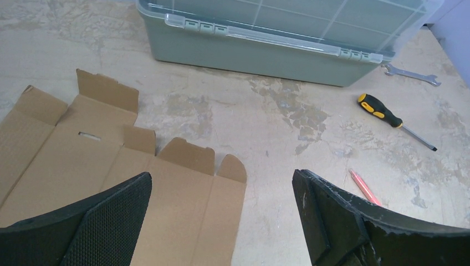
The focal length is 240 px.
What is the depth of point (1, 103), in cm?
31.9
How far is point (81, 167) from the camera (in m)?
0.311
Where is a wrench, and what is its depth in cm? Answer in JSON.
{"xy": [392, 70], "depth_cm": 56.9}
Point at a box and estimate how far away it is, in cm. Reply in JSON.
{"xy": [66, 160], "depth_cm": 31.0}
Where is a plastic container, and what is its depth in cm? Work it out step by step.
Location: (313, 41)
Opposite edges: (150, 43), (404, 43)
Apparent size = 404 - 150 = 254 px
Real size ≈ 40.6 cm
Distance = focal length * real size / apparent size = 240 * 40.6 / 254 = 38.4 cm
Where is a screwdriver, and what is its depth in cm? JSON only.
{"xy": [369, 102], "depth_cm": 47.2}
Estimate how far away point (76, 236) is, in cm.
7.8
